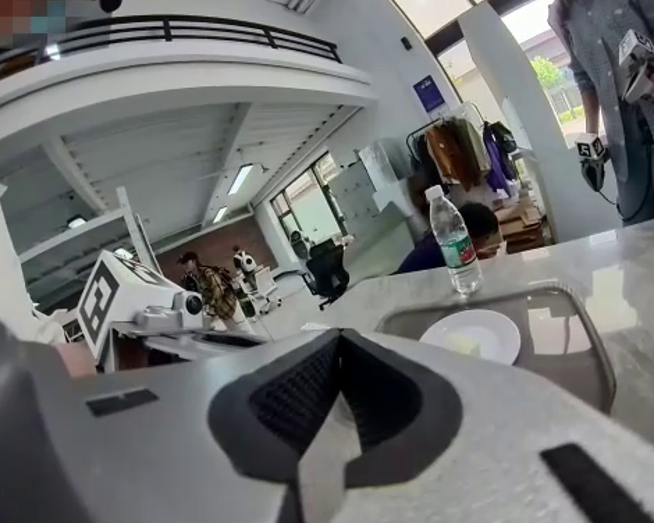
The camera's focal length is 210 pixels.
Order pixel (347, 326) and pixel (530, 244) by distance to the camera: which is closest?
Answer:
Pixel (347, 326).
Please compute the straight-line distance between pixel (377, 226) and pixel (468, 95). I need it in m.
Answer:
Approximately 2.44 metres.
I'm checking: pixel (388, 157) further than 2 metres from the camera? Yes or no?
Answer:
Yes.
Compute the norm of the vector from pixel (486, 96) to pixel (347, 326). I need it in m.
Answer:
Approximately 3.46 metres.
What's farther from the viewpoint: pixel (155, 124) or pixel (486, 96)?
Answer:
Pixel (486, 96).
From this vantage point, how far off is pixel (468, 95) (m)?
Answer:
Approximately 2.01 metres.
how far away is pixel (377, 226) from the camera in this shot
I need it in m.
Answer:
Approximately 3.22 metres.
